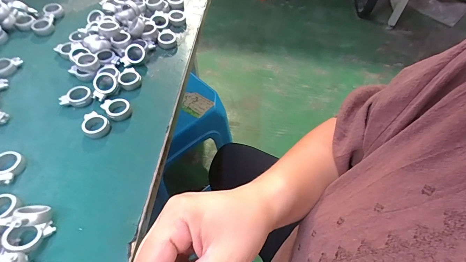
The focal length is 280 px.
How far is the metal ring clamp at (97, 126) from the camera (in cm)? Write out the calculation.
Edges: (81, 126), (110, 126)
Physical span: about 3.3 cm
Span in the image = 110 - 81 = 29 px
Distance from the camera = focal length * physical span / span in the image = 280 * 3.3 / 29 = 31.9 cm
